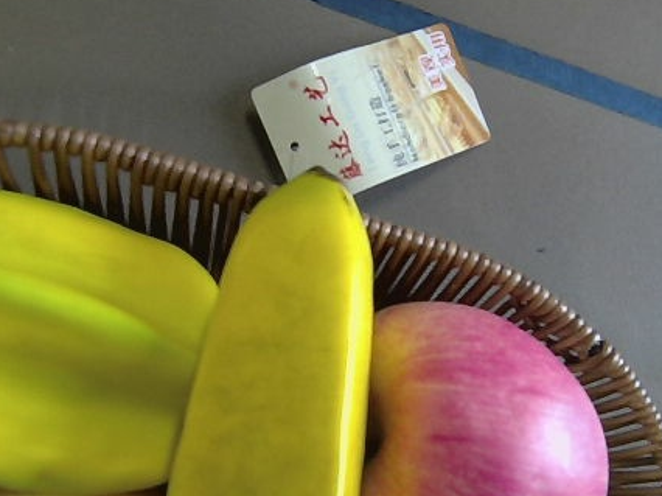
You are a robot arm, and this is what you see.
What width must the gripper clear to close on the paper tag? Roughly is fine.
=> 4 centimeters
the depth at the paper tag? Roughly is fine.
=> 23 centimeters
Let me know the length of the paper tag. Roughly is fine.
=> 7 centimeters
